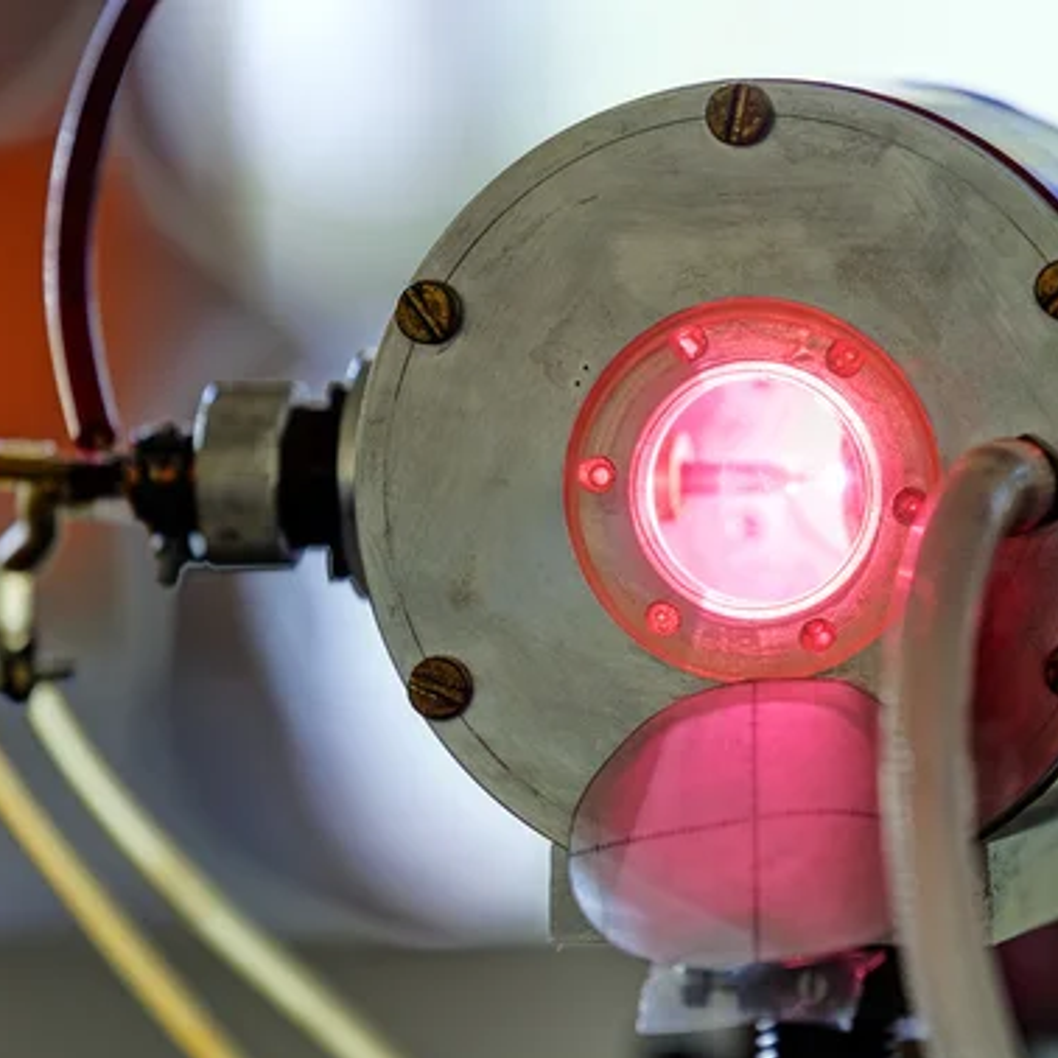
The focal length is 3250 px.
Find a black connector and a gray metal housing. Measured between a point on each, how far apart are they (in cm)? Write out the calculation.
Black connector: pixel (314, 480), depth ~ 64.1 cm
Gray metal housing: pixel (866, 267), depth ~ 58.6 cm
Difference across the image ~ 11.4 cm
Depth difference = 64.1 - 58.6 = 5.5 cm
Total distance = sqrt(difference across the image**2 + depth difference**2) = sqrt(11.4**2 + 5.5**2) = 12.7 cm
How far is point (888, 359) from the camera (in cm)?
58.5
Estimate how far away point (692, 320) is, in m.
0.594
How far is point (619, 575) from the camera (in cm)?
59.8
